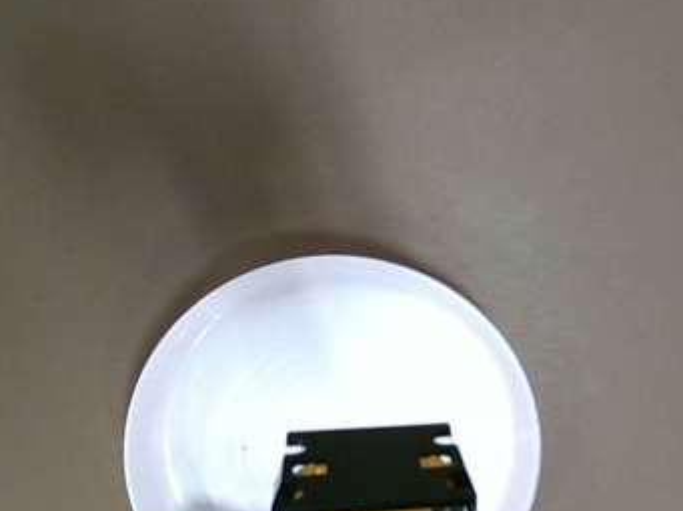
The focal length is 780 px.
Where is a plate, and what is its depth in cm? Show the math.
Location: (313, 343)
Opposite edges: (124, 457), (520, 366)
Apparent size = √((520 − 124)² + (457 − 366)²) = 406 px
Actual size ≈ 17.9 cm
Distance from the camera = focal length × actual size / apparent size = 780 × 17.9 / 406 = 34.4 cm
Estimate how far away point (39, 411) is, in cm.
34.8
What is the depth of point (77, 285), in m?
0.340
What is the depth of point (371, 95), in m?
0.338
